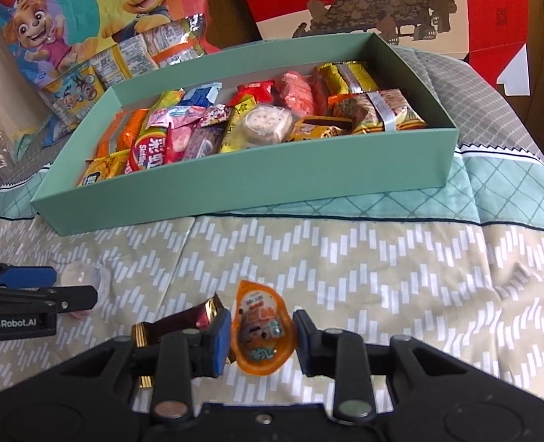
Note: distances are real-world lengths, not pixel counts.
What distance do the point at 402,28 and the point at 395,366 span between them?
51.9 cm

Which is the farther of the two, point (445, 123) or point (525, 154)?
point (525, 154)

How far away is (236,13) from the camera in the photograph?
436 mm

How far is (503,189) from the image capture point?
223mm

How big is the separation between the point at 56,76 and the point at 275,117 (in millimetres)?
394

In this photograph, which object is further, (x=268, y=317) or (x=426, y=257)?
(x=426, y=257)

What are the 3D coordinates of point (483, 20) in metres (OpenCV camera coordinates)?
(0.367, -0.355, 0.369)

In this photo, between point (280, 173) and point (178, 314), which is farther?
point (280, 173)

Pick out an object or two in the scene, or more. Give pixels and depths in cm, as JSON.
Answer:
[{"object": "red gift box", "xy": [397, 5], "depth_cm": 37.9}, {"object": "orange jelly cup", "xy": [260, 334], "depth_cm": 13.2}]

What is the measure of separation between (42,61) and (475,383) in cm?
61.3

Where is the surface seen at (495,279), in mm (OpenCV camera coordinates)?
(157, 38, 177)

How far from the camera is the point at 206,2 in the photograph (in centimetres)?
37.4

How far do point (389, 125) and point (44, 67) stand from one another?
52.5 centimetres

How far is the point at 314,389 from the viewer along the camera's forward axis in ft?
0.53

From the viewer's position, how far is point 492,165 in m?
0.24

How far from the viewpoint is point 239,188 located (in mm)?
239

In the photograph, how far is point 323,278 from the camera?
0.21 meters

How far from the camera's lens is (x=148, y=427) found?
4.7 cm
